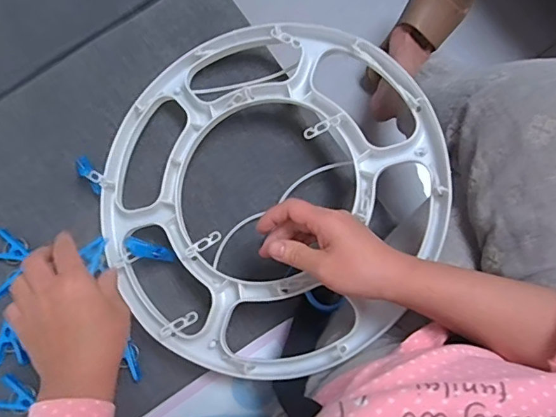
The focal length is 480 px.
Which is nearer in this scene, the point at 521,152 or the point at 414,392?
the point at 414,392

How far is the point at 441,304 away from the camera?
0.365m

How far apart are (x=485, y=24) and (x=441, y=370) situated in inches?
36.50

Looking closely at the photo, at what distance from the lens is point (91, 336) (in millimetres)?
389

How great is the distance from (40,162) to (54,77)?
0.359 ft

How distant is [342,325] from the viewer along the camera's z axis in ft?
1.541

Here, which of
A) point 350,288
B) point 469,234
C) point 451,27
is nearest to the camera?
point 350,288

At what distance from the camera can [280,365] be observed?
0.469 metres

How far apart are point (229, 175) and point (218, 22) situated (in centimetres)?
19.2

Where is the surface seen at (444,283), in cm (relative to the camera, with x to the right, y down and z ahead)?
(13.0, 5.9, 36.6)

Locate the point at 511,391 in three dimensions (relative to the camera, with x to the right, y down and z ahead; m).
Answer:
(0.135, 0.106, 0.267)

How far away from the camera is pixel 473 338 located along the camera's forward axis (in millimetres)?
367

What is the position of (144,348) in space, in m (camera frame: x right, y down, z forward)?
(-0.149, 0.157, 0.550)

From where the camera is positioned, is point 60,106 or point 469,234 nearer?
point 469,234

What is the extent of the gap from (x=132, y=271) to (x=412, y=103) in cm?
34.5

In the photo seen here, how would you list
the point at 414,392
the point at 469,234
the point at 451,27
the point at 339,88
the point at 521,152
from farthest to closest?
1. the point at 339,88
2. the point at 451,27
3. the point at 469,234
4. the point at 521,152
5. the point at 414,392

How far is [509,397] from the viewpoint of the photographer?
0.866 ft

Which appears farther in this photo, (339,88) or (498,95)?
(339,88)

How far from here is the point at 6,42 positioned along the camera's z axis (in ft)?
2.091

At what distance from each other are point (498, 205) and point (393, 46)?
51.1 centimetres

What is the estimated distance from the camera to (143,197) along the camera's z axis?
1.869ft

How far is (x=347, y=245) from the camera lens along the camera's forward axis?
38.8 cm

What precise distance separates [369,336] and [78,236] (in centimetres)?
35.6
